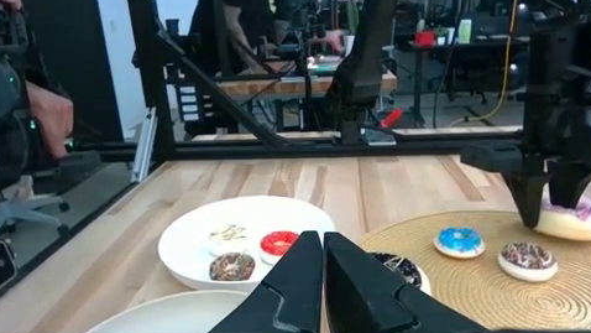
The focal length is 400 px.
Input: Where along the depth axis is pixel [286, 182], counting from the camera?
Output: 65.7 cm
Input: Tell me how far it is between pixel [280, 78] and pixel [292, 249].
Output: 176.2 cm
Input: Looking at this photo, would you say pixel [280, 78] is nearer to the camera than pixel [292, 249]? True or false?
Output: False
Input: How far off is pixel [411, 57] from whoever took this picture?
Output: 410.9 cm
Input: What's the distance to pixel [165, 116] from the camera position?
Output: 77.1 cm
